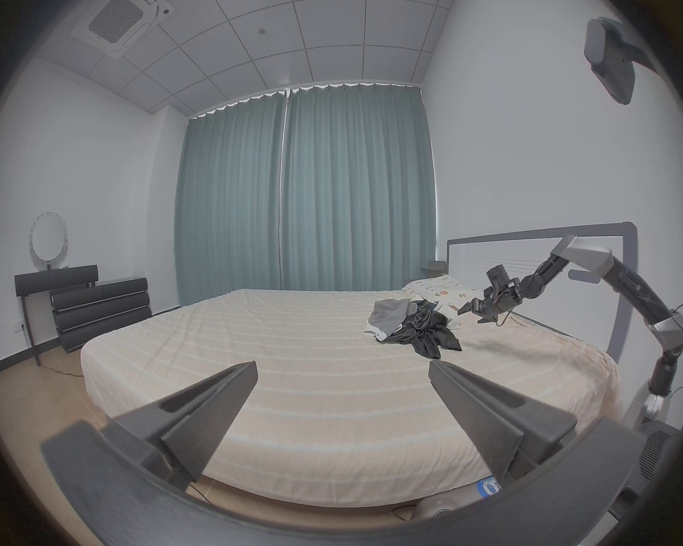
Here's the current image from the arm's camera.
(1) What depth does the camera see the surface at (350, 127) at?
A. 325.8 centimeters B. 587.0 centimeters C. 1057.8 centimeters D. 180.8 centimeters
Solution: D
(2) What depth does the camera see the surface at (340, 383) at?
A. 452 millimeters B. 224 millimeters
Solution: A
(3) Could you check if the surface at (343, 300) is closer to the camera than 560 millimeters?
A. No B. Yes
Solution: A
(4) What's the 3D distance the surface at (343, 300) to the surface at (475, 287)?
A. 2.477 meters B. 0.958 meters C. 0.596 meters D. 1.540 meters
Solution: B
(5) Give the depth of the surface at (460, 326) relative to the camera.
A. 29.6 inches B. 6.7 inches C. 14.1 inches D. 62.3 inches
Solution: A
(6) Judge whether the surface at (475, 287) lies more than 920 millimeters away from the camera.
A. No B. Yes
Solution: B
